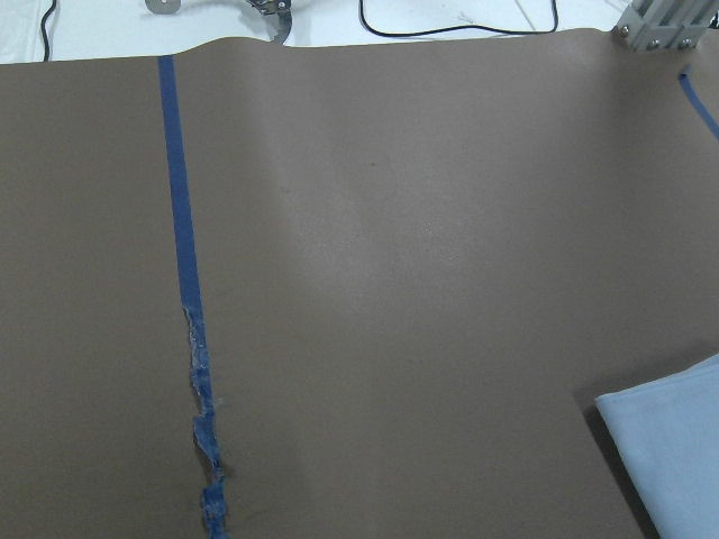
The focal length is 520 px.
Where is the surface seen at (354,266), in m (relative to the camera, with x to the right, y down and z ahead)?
(-0.003, -0.003, 0.296)

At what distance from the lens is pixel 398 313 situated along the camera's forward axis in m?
0.285

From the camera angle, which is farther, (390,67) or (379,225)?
(390,67)

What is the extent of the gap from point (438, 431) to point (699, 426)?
0.138m

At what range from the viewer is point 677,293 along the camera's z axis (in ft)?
1.039

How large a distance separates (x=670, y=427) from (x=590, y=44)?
1.045 feet

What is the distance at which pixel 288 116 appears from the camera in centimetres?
34.9

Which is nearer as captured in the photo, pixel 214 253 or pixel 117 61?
pixel 214 253

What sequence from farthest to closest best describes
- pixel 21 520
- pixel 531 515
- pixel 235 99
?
pixel 235 99, pixel 531 515, pixel 21 520

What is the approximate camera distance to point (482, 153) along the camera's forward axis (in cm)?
35.4

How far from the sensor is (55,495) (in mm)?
221

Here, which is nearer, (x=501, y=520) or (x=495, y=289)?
(x=501, y=520)

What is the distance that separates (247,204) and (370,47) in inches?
6.81

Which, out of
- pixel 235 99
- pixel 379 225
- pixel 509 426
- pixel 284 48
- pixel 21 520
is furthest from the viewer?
pixel 284 48

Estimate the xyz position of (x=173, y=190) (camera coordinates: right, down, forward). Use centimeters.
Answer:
(-10.9, -4.8, 30.7)

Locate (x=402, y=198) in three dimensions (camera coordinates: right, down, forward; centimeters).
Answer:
(2.7, -4.6, 32.6)

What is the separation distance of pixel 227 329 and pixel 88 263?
0.084 meters

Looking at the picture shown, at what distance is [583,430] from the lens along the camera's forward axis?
10.44 inches

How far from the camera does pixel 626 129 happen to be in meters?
0.386

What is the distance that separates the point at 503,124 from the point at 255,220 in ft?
0.630

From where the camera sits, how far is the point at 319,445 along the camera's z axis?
245mm

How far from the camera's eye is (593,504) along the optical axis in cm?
24.7

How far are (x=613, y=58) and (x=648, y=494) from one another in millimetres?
341
